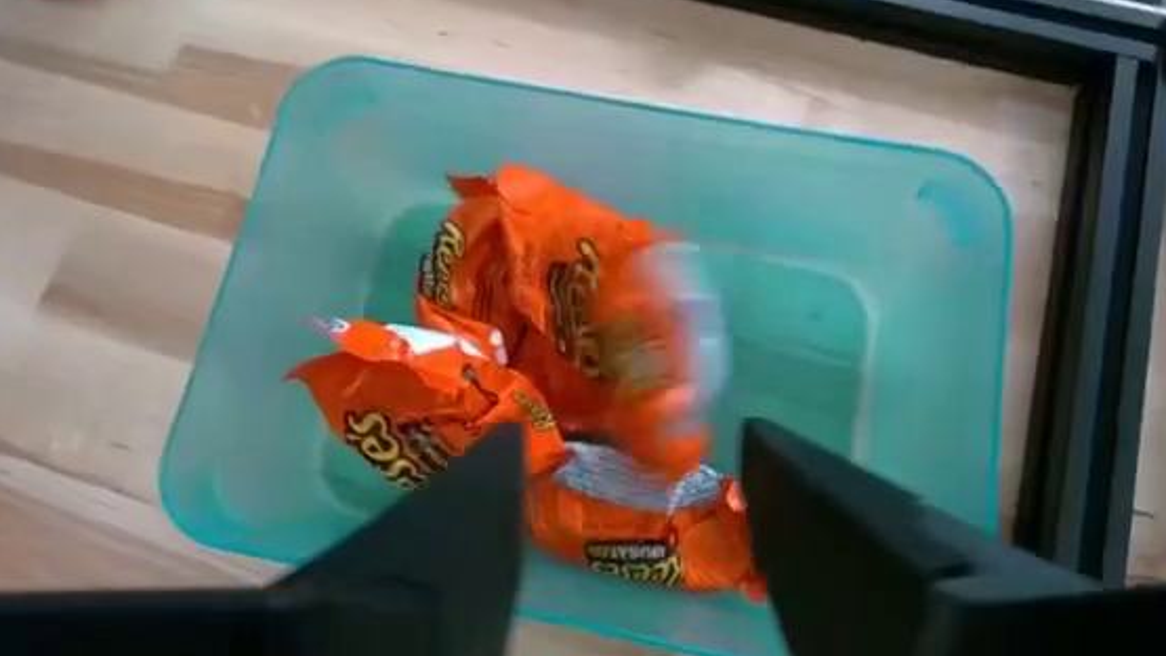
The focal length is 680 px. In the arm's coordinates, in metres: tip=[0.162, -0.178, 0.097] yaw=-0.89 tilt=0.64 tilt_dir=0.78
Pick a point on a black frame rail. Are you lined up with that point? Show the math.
Black frame rail: pixel (1110, 312)
Going straight down, the gripper lands at: (638, 479)
Error right in the image ~ 0.147 m
Error up in the image ~ 0.052 m
Image right, in the arm's axes = (cos(yaw), sin(yaw)) = (cos(-0.89), sin(-0.89)) = (0.629, -0.777)
Image up, in the arm's axes = (-sin(yaw), cos(yaw)) = (0.777, 0.629)
Move = error right * image right + error up * image up = 0.147 * (0.629, -0.777) + 0.052 * (0.777, 0.629) = (0.133, -0.082) m
Goal = tip + move = (0.162, -0.178) + (0.133, -0.082) = (0.295, -0.260) m
Distance to move = sqrt(0.133**2 + (-0.082)**2) = 0.156 m
Lined up (within 0.02 m)? 0.156 >= 0.02, so no
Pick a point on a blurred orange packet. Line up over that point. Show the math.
Blurred orange packet: pixel (616, 320)
Going straight down, the gripper lands at: (638, 479)
Error right in the image ~ -0.005 m
Error up in the image ~ 0.041 m
Image right, in the arm's axes = (cos(yaw), sin(yaw)) = (cos(-0.89), sin(-0.89)) = (0.629, -0.777)
Image up, in the arm's axes = (-sin(yaw), cos(yaw)) = (0.777, 0.629)
Move = error right * image right + error up * image up = -0.005 * (0.629, -0.777) + 0.041 * (0.777, 0.629) = (0.029, 0.030) m
Goal = tip + move = (0.162, -0.178) + (0.029, 0.030) = (0.191, -0.148) m
Distance to move = sqrt(0.029**2 + 0.030**2) = 0.042 m
Already lined up (within 0.02 m)? 0.042 >= 0.02, so no
